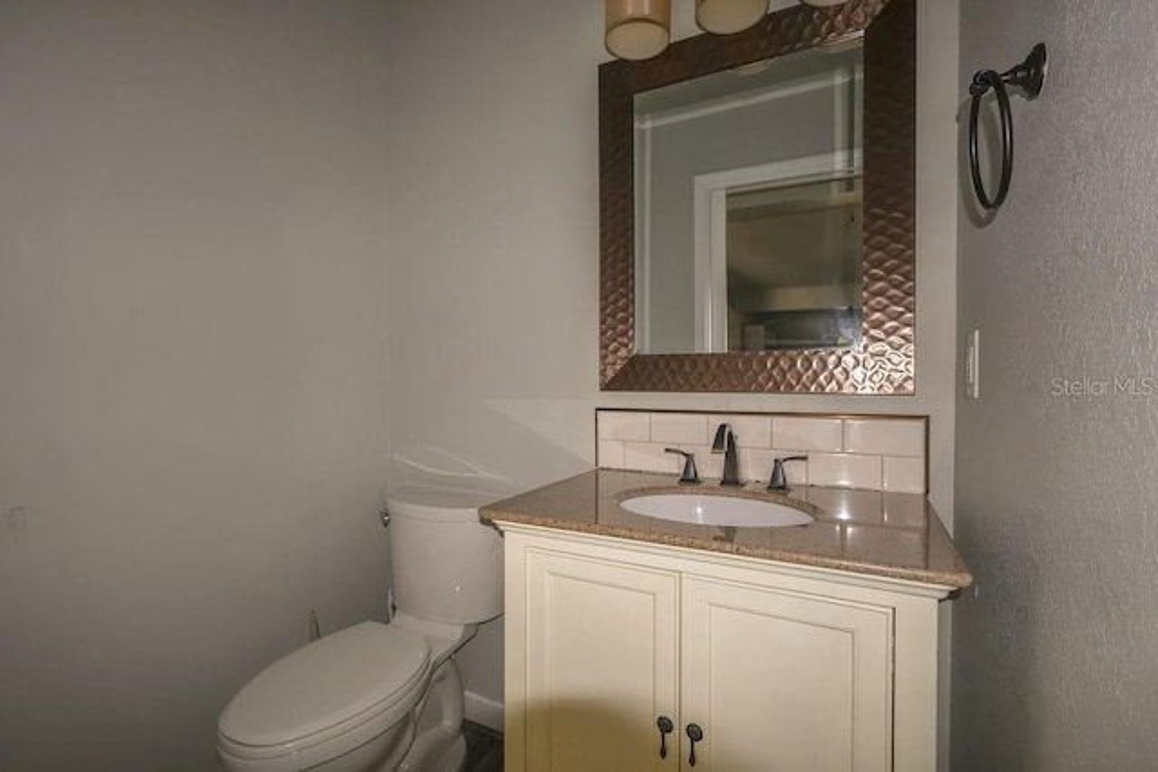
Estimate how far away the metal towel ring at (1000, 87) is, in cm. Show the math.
Edges: (1042, 42), (986, 211)
Physical size ~ 23.8 cm
Size in the image = sqrt((1042 - 986)**2 + (211 - 42)**2) = 178 px
Focal length ~ 530 px
Distance from the camera = focal length * physical size / size in the image = 530 * 23.8 / 178 = 70.9 cm
